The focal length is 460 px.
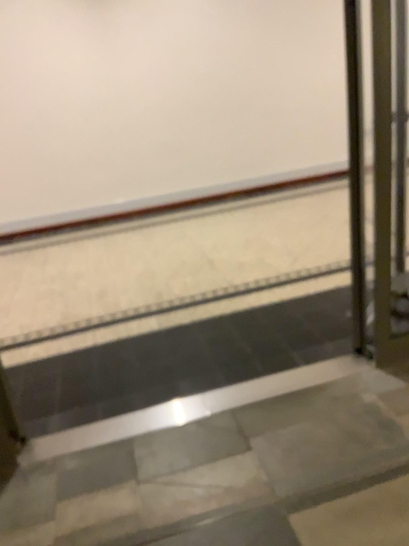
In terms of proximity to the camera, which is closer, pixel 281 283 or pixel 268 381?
pixel 268 381

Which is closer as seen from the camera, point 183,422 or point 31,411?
point 183,422

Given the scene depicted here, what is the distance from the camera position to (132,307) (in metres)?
3.23

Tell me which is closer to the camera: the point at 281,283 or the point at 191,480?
the point at 191,480

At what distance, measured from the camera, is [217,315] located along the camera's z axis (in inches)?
116

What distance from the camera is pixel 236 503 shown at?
1.61 meters

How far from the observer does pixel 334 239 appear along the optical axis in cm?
400

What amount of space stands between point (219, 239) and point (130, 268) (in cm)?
95

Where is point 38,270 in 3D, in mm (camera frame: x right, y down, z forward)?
(-1530, 36, 4277)

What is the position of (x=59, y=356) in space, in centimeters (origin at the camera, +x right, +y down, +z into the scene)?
(-84, 52, 271)

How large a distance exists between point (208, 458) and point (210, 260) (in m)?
2.26

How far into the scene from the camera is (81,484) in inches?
69.4

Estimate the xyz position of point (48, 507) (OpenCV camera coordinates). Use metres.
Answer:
(-0.56, 0.87, 1.68)

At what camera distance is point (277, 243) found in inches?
162

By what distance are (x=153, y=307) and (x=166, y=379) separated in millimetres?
909

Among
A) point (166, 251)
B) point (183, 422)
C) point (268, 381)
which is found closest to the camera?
point (183, 422)

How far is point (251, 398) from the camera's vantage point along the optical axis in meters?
2.09

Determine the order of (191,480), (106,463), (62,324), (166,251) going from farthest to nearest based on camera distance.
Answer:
(166,251), (62,324), (106,463), (191,480)

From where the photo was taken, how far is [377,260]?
201 cm

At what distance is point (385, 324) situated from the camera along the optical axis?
2105 millimetres

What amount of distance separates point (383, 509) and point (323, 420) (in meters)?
0.44

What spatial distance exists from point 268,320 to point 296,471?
1.20m

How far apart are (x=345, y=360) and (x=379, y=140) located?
1.07 meters
